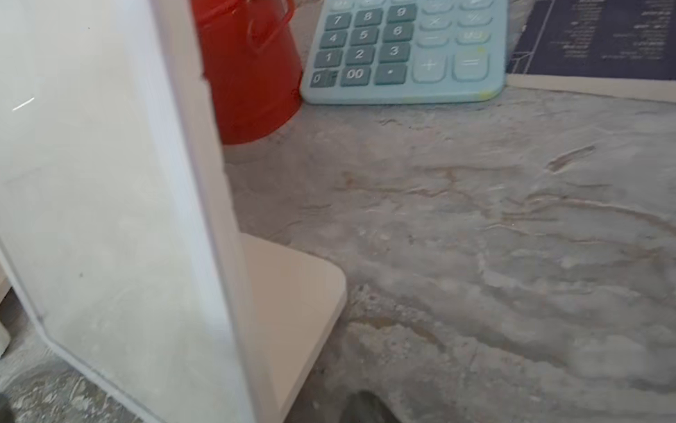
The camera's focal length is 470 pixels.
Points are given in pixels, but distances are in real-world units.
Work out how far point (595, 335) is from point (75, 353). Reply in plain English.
From point (595, 335) to point (75, 353) it is 0.237 m.
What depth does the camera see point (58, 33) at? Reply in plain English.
The camera sees point (58, 33) at a depth of 0.105 m.
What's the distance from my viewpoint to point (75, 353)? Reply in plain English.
The camera sees point (75, 353) at a depth of 0.233 m.
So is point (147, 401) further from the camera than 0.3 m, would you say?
No.
